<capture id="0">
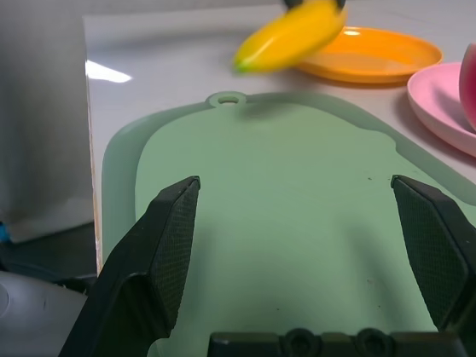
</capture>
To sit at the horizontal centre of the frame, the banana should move left.
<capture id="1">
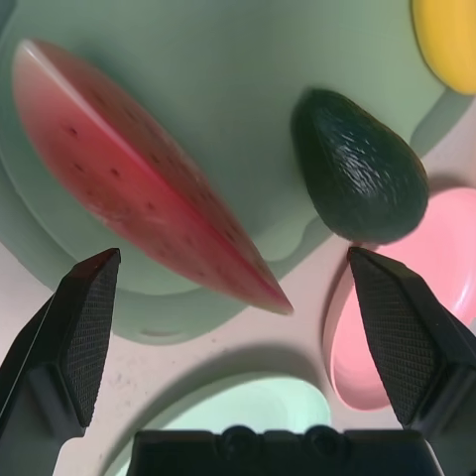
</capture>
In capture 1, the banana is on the right.
